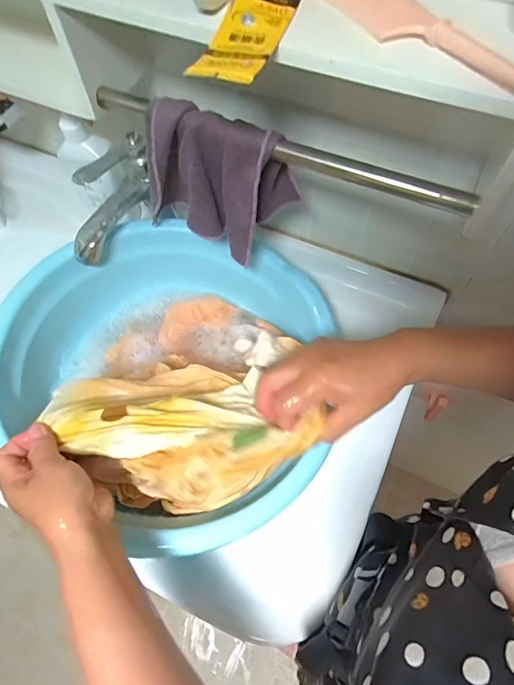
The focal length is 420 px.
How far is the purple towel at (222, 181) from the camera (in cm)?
45.2
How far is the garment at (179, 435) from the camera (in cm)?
41.4
